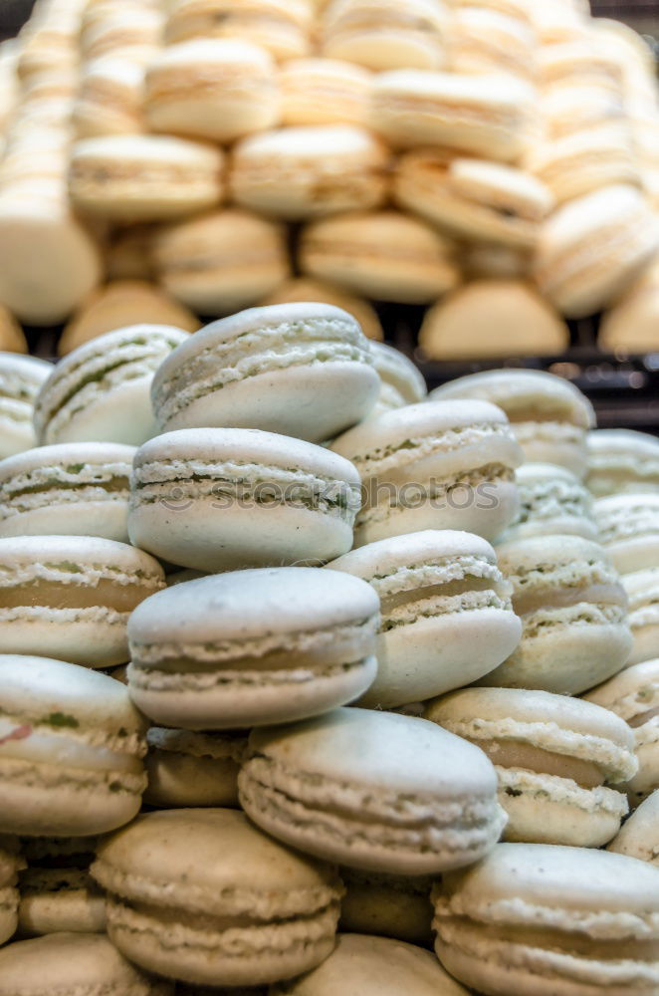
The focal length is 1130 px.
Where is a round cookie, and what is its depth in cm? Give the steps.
Location: (252, 648)
Opposite edges: (128, 668), (377, 624)
Apparent size = sqrt((377 - 128)**2 + (668 - 624)**2) = 253 px
Real size ~ 4.4 cm
Depth = focal length * real size / apparent size = 1130 * 4.4 / 253 = 19.7 cm
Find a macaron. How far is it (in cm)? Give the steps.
Location: (373, 792)
Opposite edges: (242, 770), (503, 814)
Apparent size = sqrt((503 - 242)**2 + (814 - 770)**2) = 265 px
Real size ~ 4.5 cm
Depth = focal length * real size / apparent size = 1130 * 4.5 / 265 = 19.2 cm
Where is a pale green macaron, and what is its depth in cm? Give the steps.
Location: (215, 898)
Opposite edges: (92, 867), (334, 930)
Apparent size = sqrt((334 - 92)**2 + (930 - 867)**2) = 250 px
Real size ~ 4.4 cm
Depth = focal length * real size / apparent size = 1130 * 4.4 / 250 = 19.9 cm
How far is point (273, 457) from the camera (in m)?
0.22
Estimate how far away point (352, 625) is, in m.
0.20
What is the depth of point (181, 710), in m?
0.20
